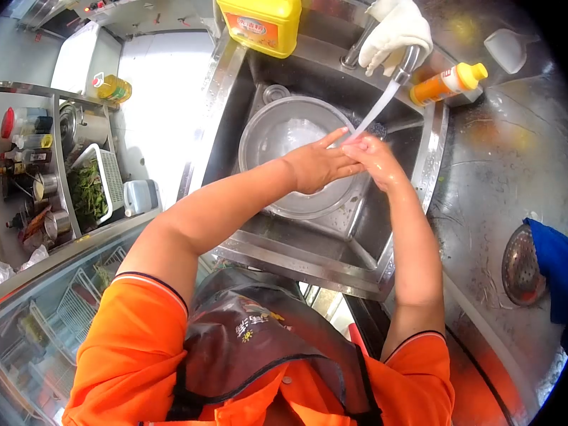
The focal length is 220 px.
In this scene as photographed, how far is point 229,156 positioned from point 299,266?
36.7cm

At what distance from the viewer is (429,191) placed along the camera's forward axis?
449 mm

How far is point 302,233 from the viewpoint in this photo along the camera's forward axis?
71.0 cm

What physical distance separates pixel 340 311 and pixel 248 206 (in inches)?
52.30

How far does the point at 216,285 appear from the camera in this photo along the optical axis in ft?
2.12

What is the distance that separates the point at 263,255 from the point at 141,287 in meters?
0.32

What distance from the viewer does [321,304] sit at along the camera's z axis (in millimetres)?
1308

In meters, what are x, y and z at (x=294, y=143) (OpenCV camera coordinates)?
(0.035, -0.215, 0.656)

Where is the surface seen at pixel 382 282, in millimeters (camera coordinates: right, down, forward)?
(256, 174, 497)

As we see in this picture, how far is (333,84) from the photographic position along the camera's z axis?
503 millimetres

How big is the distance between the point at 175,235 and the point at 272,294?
0.775 ft

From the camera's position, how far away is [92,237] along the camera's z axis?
23.35 inches

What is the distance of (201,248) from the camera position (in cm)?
26.5

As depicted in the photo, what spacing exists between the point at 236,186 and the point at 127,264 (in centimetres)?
18.0

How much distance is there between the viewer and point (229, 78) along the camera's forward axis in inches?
15.85

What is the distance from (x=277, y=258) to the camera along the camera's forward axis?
0.48m

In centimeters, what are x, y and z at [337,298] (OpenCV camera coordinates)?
(35.7, 55.2, 131.9)
